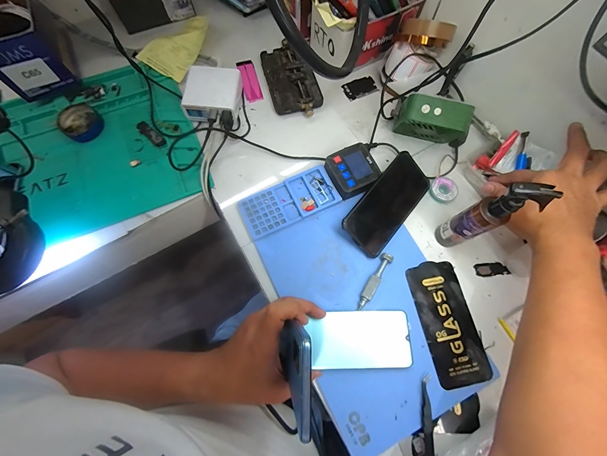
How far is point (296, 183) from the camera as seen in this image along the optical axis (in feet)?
1.401

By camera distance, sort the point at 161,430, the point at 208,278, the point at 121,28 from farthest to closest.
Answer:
1. the point at 208,278
2. the point at 121,28
3. the point at 161,430

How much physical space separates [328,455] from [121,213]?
554mm

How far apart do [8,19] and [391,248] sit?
0.712 meters

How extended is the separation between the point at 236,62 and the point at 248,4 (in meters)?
0.113

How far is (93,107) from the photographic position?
1.559ft

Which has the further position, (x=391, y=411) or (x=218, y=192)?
(x=218, y=192)

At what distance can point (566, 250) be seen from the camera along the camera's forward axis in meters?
0.279

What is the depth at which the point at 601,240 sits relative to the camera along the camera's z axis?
0.373 m

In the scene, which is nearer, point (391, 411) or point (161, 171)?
point (391, 411)

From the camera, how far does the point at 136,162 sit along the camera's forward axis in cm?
44.5

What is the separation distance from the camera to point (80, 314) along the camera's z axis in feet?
3.519

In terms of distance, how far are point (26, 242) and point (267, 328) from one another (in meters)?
0.295

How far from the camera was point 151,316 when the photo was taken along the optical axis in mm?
1104

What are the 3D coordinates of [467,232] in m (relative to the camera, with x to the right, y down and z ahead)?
(0.219, 0.006, 0.356)

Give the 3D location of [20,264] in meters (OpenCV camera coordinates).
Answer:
(-0.315, 0.040, 0.296)

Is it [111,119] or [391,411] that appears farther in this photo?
[111,119]

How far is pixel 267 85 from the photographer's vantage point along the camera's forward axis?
1.624ft

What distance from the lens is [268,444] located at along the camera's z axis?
33.8cm

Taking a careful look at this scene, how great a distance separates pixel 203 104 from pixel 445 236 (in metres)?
0.432

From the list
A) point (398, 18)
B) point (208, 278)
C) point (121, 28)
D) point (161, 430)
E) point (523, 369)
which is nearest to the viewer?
point (523, 369)

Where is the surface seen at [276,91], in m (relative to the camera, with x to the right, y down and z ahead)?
(-0.050, -0.250, 0.488)

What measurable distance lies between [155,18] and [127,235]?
444 mm
